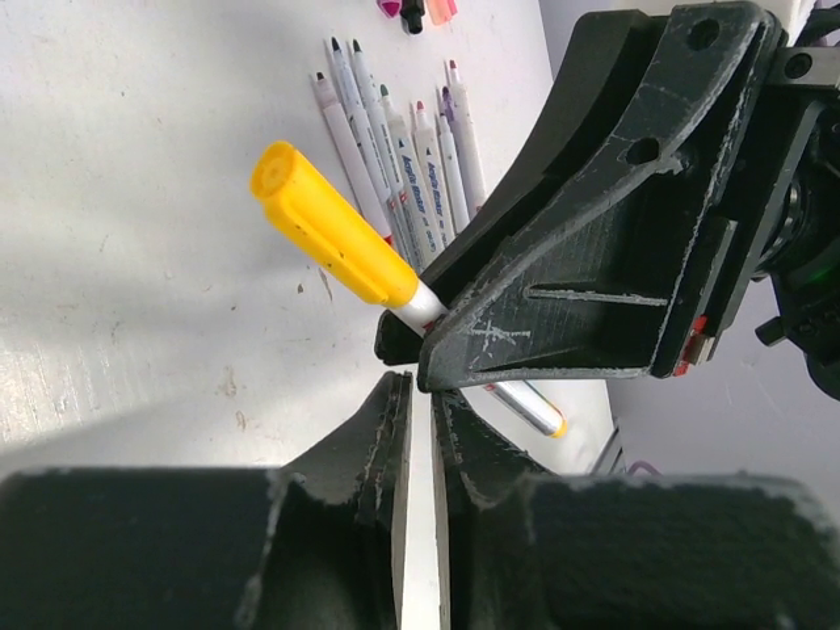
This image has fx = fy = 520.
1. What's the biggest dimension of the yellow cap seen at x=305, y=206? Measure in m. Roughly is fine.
My estimate is 0.04 m.
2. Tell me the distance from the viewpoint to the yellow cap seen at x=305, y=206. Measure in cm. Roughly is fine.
The camera is 9 cm from the yellow cap seen at x=305, y=206.
